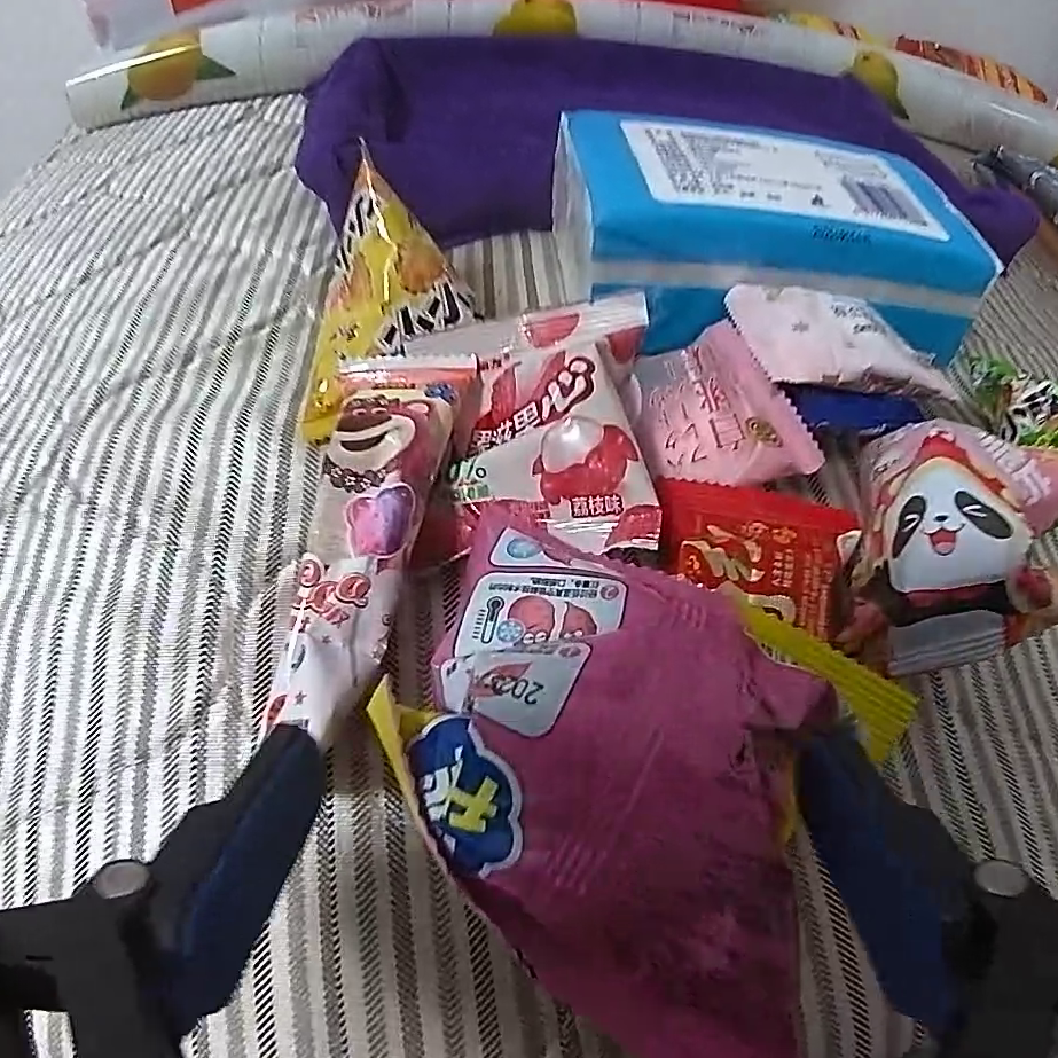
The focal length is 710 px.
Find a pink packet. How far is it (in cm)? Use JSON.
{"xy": [716, 420], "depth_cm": 17.9}
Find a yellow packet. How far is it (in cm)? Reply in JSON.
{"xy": [398, 290], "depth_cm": 18.7}
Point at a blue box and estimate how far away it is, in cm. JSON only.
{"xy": [672, 208], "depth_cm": 19.3}
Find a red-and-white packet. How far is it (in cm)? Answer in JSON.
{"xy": [398, 415], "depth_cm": 16.9}
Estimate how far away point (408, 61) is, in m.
0.357
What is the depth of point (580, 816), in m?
0.092
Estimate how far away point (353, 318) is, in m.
0.193
